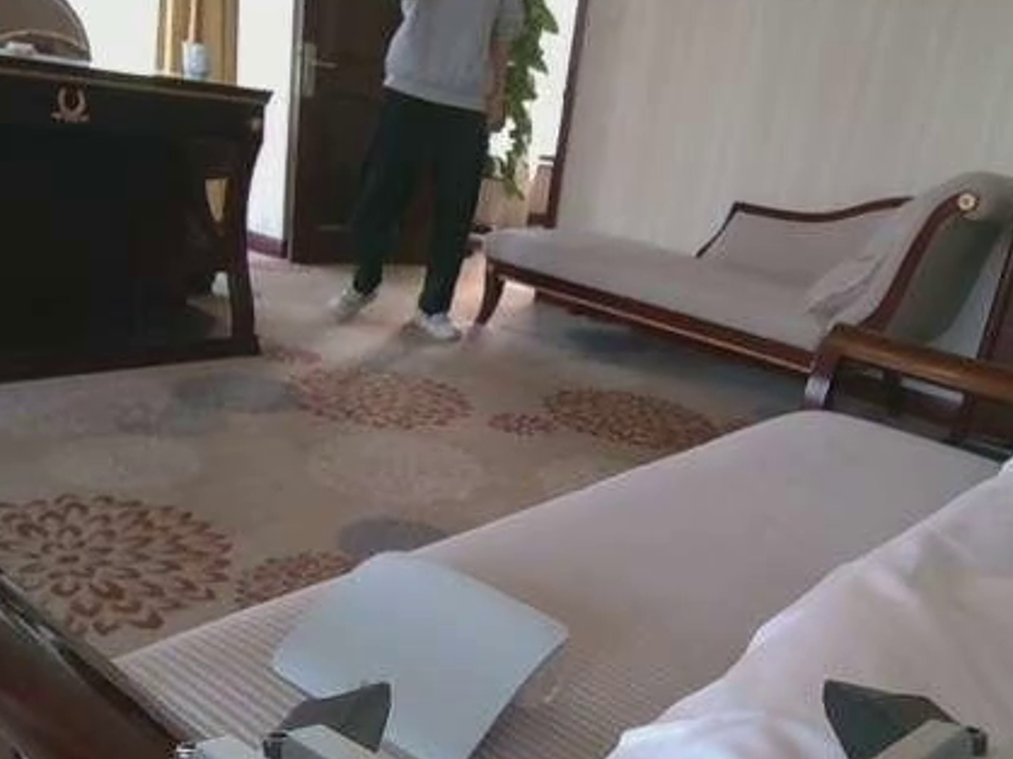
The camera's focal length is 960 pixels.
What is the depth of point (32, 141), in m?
2.419
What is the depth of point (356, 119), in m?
4.387
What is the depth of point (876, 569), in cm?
60.0
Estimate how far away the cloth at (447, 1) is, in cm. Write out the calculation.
Actual size ≈ 42.4 cm
Edge pixels: (402, 1), (523, 1)
Size in the image = 523 − 402 = 121 px
Distance = focal length × actual size / size in the image = 960 × 42.4 / 121 = 336.4 cm
